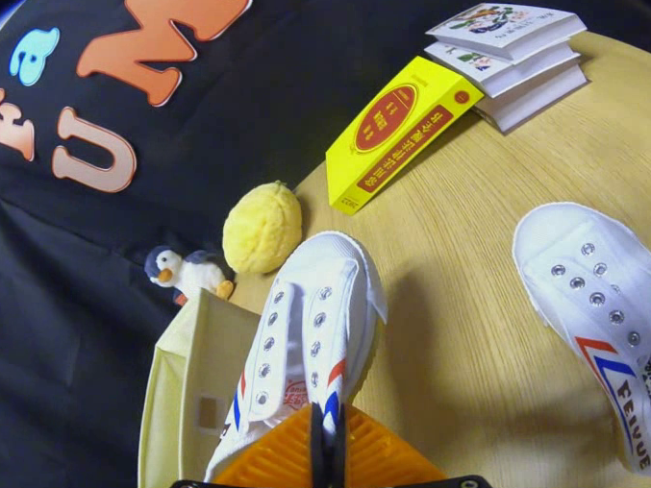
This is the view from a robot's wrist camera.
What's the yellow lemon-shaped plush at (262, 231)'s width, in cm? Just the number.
12.9
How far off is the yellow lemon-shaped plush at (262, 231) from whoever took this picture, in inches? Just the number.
19.4
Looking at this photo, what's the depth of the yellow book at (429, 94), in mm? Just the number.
311
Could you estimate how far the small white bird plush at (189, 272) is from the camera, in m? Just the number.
0.685
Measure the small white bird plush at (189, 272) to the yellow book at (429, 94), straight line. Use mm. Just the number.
630
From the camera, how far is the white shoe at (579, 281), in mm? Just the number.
148
